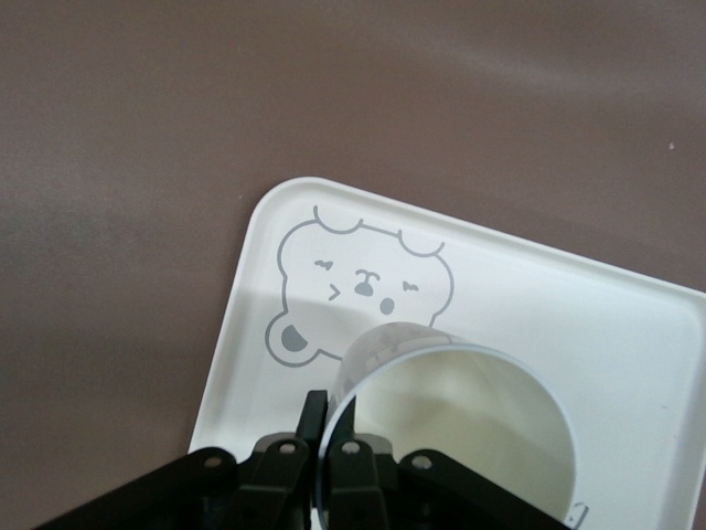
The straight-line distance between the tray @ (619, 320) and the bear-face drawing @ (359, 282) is 16.8 centimeters.
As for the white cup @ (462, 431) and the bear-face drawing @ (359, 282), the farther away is the bear-face drawing.
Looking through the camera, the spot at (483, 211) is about 25.7 centimeters away.
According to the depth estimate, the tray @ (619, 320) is 26.8 centimeters from the camera.
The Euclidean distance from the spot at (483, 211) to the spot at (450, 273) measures 4.3 centimeters.
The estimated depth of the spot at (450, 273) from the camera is 25.1 centimeters.
